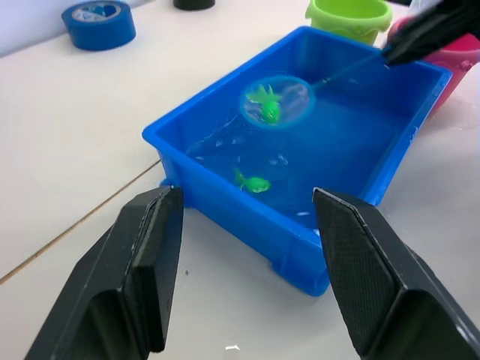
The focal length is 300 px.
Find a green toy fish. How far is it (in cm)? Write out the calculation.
Position in the image: (256, 184)
Edges: (236, 178), (268, 190)
Apparent span = sqrt((268 - 236)**2 + (190 - 178)**2) = 34 px
Real span ~ 3.3 cm
Distance from the camera = focal length * real span / apparent span = 300 * 3.3 / 34 = 29.1 cm
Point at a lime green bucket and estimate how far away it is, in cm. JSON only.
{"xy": [357, 20], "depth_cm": 35.6}
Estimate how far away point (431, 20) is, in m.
0.192
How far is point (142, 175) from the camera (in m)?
0.290
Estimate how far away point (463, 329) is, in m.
0.052
